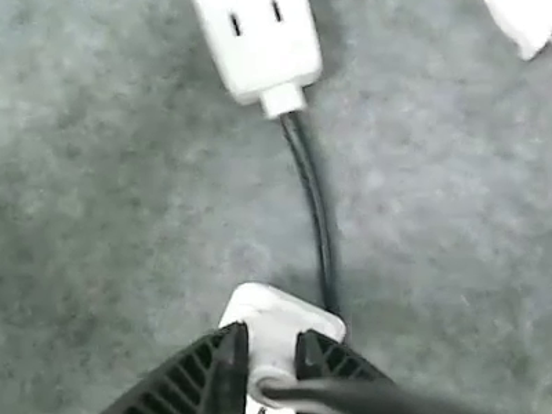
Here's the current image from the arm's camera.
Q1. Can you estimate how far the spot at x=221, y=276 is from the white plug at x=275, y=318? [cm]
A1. 3.7 cm

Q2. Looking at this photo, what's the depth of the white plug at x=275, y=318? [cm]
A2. 15.5 cm

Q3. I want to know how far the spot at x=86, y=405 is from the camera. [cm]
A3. 18.6 cm

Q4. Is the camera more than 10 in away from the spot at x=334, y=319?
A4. no

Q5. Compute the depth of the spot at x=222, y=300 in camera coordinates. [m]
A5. 0.186 m

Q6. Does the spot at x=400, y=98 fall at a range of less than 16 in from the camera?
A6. yes

